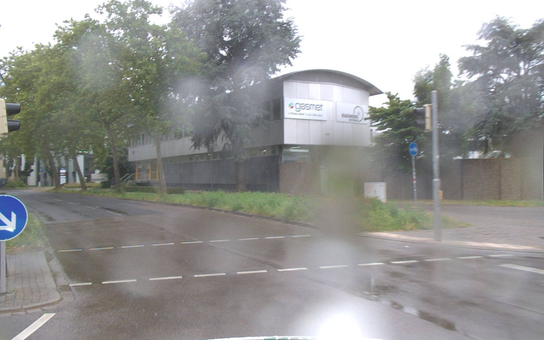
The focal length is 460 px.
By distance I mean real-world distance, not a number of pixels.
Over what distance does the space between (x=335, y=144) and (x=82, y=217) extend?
32.1 m

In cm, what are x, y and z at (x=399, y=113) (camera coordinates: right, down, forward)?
(702, -295, 2609)

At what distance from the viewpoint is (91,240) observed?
651cm

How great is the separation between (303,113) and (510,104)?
23.5m

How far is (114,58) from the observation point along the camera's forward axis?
27003 millimetres

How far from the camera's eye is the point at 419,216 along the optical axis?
13473mm

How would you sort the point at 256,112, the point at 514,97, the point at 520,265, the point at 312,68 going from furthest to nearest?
the point at 514,97 → the point at 312,68 → the point at 256,112 → the point at 520,265

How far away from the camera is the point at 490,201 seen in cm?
2350

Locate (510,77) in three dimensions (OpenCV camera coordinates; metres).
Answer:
(24.07, -8.77, 47.08)

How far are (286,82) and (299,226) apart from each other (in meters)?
23.0

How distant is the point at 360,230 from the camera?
1241 cm

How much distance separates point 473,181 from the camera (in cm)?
2702

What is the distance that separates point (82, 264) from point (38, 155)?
1575 mm

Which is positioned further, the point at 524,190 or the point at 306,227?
the point at 524,190

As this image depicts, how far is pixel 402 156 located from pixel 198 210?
13.4 m

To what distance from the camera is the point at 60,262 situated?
20.6 feet

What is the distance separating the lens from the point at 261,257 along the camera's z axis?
886cm

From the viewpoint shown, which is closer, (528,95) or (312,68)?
(312,68)

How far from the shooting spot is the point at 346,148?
4107cm

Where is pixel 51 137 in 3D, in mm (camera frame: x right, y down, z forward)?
(-3010, -377, 6116)

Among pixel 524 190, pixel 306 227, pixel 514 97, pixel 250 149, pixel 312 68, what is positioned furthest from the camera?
pixel 514 97

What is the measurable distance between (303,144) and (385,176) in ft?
31.2

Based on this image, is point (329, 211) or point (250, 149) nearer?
point (329, 211)
